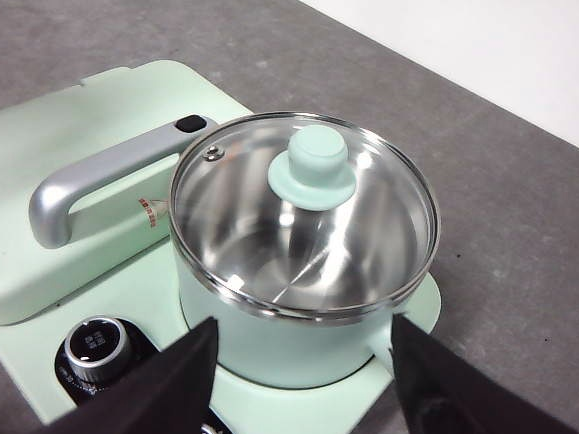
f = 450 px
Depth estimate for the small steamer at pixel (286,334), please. 0.223 metres
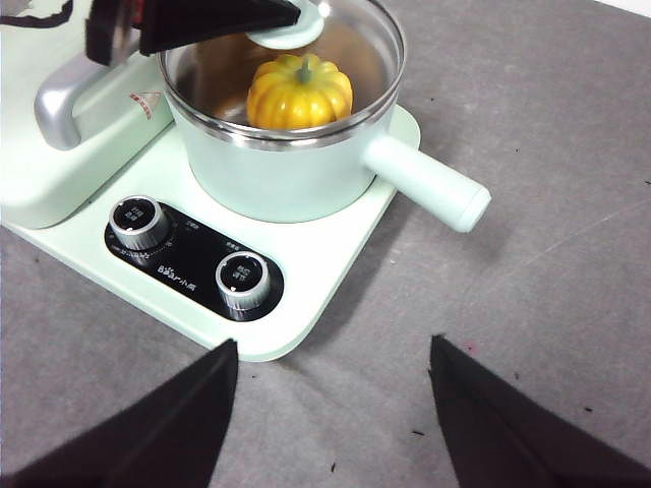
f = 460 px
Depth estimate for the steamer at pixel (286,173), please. 0.284 metres
